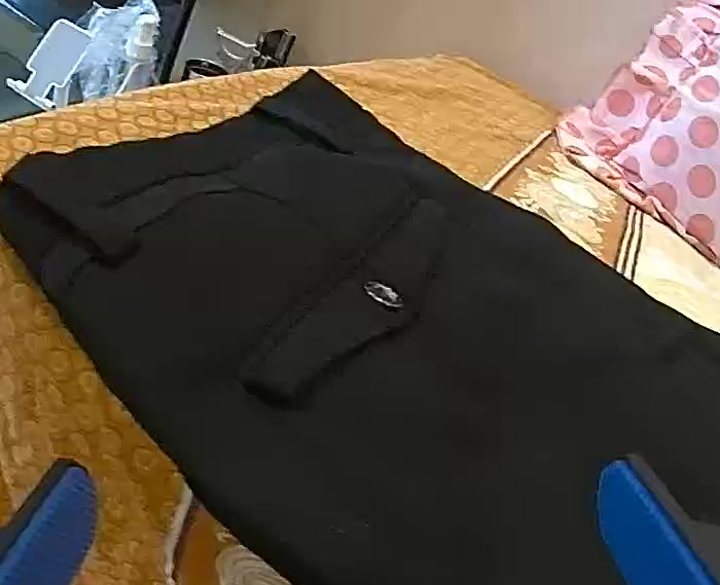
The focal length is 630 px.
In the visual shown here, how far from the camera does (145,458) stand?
0.528 feet

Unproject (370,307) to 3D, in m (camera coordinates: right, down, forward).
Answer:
(0.003, 0.005, 0.197)

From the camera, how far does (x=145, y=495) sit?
166mm

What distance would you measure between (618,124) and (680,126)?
74 millimetres

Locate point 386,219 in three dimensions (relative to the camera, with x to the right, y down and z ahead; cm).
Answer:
(1.0, -2.8, 23.8)

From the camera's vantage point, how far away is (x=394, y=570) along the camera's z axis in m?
0.138

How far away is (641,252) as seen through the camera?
1.376 feet

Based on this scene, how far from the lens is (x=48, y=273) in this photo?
0.506 feet

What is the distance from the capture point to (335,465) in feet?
0.496

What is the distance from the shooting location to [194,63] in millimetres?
750

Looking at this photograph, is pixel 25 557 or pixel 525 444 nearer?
pixel 25 557

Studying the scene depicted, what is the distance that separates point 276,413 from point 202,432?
2.0 centimetres

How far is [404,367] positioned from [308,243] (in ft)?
0.171

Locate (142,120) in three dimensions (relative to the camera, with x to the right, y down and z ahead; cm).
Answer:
(-9.8, -7.8, 26.6)

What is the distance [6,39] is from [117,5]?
28.1 centimetres

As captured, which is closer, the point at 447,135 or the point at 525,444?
the point at 525,444

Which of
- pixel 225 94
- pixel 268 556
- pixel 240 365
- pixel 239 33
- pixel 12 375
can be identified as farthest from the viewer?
pixel 239 33

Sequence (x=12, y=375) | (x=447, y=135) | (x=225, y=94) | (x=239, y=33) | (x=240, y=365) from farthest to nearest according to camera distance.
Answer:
(x=239, y=33)
(x=447, y=135)
(x=225, y=94)
(x=12, y=375)
(x=240, y=365)

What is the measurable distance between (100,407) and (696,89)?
53.3cm

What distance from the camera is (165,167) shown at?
207mm

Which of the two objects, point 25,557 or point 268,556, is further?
point 268,556

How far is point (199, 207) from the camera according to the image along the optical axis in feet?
0.626
